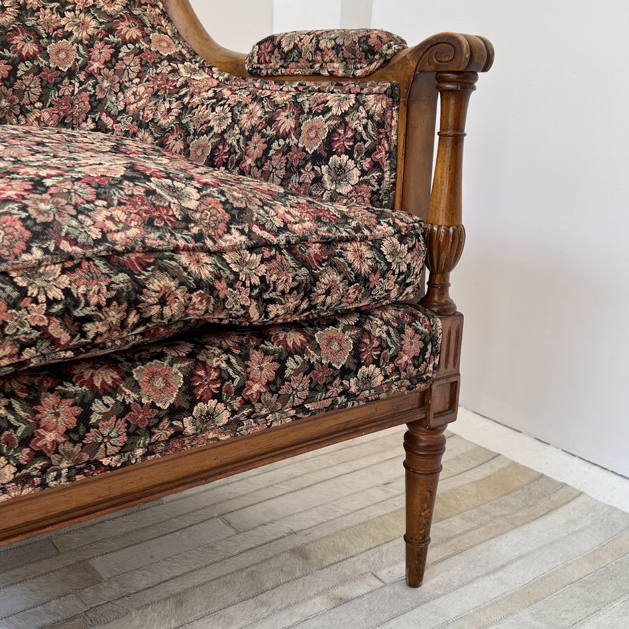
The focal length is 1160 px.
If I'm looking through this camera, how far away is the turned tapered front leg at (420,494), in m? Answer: 1.27
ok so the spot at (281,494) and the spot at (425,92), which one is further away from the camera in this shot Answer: spot at (281,494)
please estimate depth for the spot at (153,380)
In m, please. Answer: 1.01
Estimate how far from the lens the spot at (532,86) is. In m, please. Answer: 1.61
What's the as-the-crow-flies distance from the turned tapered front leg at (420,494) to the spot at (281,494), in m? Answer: 0.28
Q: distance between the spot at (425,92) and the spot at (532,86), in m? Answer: 0.47
